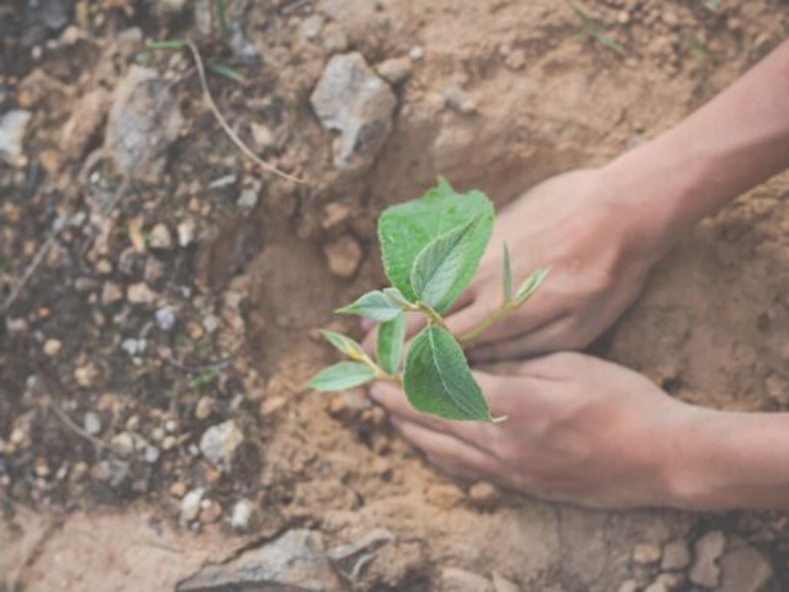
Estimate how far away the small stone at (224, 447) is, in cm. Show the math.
Opposite edges: (233, 419), (211, 462)
True size ≈ 2.7 cm
Size in pixels = sqrt((233 - 211)^2 + (462 - 419)^2) = 48 px
Focal length ≈ 1160 px
Distance = focal length * true size / size in pixels = 1160 * 2.7 / 48 = 65.2 cm
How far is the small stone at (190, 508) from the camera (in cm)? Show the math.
Opposite edges: (195, 488), (184, 525)
True size ≈ 2.2 cm
Size in pixels = sqrt((195 - 184)^2 + (525 - 488)^2) = 39 px
Distance = focal length * true size / size in pixels = 1160 * 2.2 / 39 = 65.4 cm
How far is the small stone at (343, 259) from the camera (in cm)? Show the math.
Opposite edges: (345, 235), (345, 278)
True size ≈ 2.6 cm
Size in pixels = 278 - 235 = 43 px
Distance = focal length * true size / size in pixels = 1160 * 2.6 / 43 = 70.1 cm
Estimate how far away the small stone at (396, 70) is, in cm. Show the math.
Opposite edges: (375, 68), (412, 68)
True size ≈ 2.2 cm
Size in pixels = 412 - 375 = 37 px
Distance = focal length * true size / size in pixels = 1160 * 2.2 / 37 = 69.0 cm
